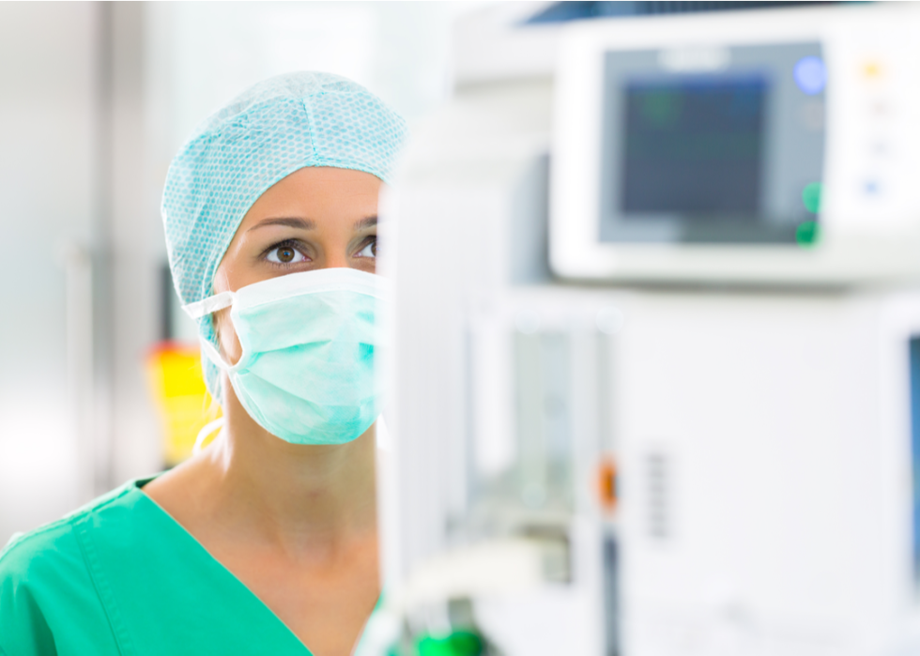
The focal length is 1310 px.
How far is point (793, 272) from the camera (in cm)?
60.7
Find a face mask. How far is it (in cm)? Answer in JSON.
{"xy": [305, 352], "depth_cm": 88.6}
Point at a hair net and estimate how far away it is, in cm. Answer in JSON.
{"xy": [261, 162], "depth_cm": 92.0}
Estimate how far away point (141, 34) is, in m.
1.665
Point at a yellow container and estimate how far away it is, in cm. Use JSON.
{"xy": [179, 397], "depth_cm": 160.5}
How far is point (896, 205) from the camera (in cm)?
60.7
